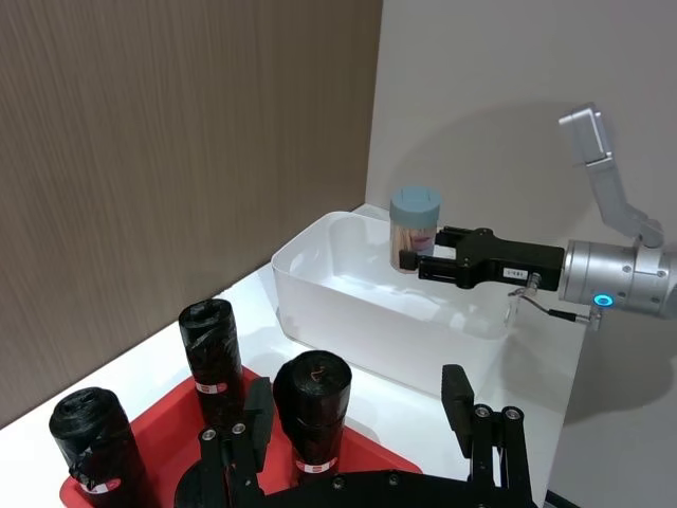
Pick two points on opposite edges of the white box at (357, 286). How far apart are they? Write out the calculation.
Real span ≈ 29.6 cm
Edges: (276, 253), (501, 347)
Span in pixels = √((501 - 276)² + (347 - 253)²) = 244 px
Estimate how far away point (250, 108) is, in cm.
58.6
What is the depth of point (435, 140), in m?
0.809
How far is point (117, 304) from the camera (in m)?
0.513
